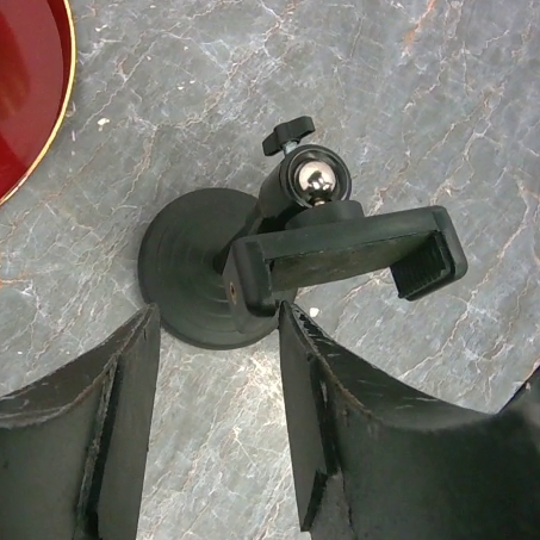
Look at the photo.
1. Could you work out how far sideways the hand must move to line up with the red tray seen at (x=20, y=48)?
left 14.1cm
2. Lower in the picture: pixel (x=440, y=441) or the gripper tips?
pixel (x=440, y=441)
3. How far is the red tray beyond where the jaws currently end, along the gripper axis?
24.1cm
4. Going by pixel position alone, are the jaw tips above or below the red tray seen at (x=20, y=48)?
below
